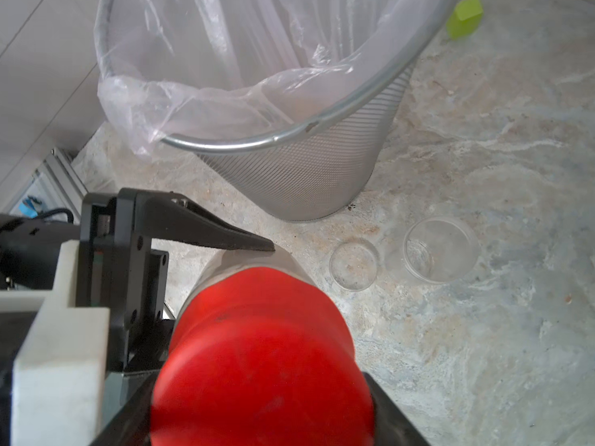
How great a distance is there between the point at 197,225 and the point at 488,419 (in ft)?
1.340

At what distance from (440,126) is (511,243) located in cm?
17.4

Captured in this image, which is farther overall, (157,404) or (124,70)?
(124,70)

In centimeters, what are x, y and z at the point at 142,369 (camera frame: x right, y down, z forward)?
(-8.9, 7.8, 14.0)

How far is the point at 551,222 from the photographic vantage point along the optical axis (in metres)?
0.392

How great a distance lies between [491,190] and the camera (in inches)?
16.09

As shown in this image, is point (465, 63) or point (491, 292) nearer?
point (491, 292)

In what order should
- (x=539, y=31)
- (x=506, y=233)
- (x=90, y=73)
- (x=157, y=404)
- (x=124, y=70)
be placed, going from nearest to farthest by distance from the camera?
(x=157, y=404) → (x=124, y=70) → (x=506, y=233) → (x=539, y=31) → (x=90, y=73)

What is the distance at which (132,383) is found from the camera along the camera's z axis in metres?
0.136

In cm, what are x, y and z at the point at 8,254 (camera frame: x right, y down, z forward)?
(-16.5, 1.7, 12.8)

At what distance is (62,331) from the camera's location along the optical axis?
0.070 m

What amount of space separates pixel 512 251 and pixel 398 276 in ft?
0.444

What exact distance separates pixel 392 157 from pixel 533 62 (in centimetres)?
21.1

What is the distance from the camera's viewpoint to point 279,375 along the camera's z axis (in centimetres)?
7.1

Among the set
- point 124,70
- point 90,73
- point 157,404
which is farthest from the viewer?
point 90,73

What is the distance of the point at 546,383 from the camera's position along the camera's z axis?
14.03 inches

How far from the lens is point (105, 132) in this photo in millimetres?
549

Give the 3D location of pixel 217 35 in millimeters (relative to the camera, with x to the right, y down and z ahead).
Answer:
(-86, -182, 278)

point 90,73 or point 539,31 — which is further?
point 90,73

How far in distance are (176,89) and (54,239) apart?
0.116 meters

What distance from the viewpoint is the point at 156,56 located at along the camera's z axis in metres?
0.241

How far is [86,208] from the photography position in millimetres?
125

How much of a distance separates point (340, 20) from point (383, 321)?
34.0 centimetres
